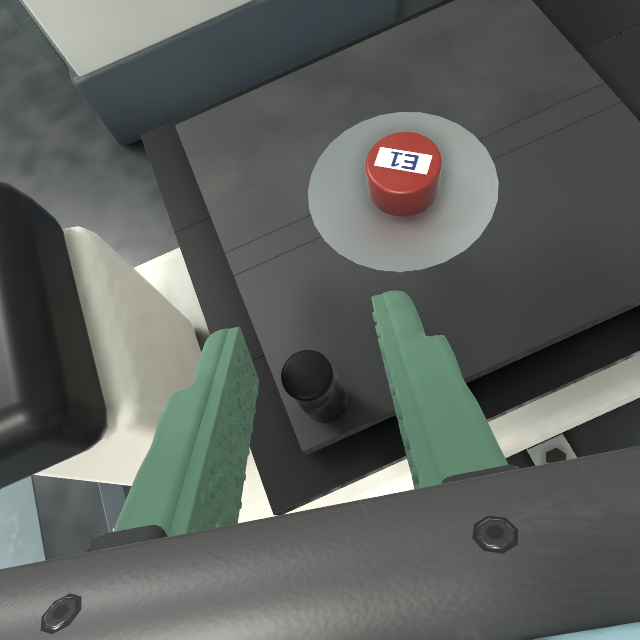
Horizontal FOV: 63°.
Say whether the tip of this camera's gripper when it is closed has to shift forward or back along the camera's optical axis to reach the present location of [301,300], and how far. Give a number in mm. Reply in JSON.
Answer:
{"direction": "forward", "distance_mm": 56}

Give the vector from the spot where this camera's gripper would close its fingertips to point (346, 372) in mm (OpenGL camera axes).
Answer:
(12, -14, -43)

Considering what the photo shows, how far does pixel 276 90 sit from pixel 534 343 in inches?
6.59

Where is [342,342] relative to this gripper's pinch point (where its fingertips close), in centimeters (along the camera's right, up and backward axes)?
(1.1, -0.3, -4.7)

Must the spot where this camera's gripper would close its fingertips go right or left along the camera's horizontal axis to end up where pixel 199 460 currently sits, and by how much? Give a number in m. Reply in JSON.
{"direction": "left", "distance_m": 0.021}

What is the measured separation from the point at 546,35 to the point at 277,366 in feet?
0.638

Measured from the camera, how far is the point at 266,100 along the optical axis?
0.249 m

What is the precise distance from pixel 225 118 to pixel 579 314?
7.08 inches

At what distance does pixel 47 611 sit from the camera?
6.1cm

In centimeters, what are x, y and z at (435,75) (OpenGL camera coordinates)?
(5.3, 11.3, -23.9)

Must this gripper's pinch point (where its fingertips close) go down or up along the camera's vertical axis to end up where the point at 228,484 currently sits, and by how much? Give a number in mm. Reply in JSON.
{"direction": "down", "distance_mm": 29}

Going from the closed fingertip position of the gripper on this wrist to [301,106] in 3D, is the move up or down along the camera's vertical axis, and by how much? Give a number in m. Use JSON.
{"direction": "up", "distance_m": 0.107}

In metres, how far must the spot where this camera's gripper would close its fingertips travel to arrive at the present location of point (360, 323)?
0.052

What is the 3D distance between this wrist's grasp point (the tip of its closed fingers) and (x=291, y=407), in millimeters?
50

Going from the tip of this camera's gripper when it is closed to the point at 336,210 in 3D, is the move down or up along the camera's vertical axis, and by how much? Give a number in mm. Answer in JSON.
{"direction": "up", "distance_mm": 53}

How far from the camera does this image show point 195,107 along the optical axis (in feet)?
1.916

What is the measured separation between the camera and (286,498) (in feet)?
0.634

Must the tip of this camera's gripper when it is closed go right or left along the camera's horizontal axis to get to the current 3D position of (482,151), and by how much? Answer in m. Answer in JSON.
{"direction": "right", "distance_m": 0.071}

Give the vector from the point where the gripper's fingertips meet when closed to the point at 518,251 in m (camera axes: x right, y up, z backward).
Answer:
(0.080, 0.033, -0.050)

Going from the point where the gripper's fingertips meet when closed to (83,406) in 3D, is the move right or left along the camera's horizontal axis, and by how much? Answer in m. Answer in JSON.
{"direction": "left", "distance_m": 0.079}
